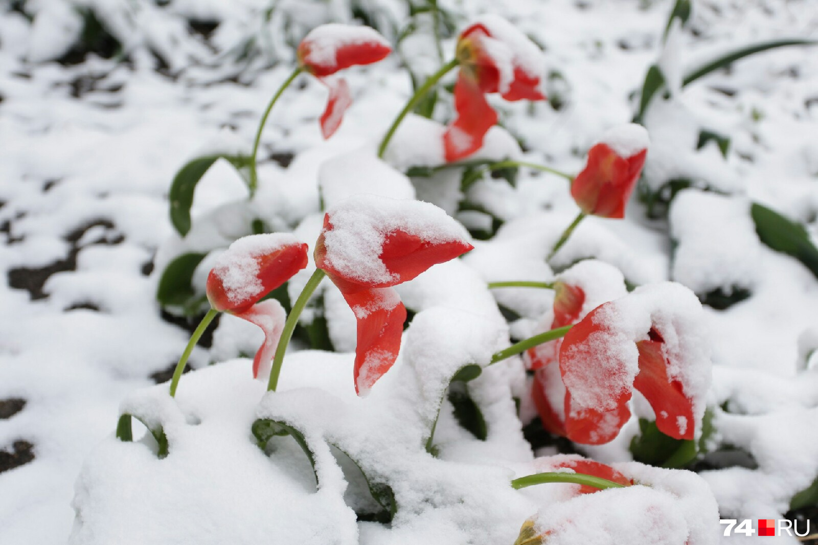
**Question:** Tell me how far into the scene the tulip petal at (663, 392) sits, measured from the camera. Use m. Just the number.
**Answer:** 0.299

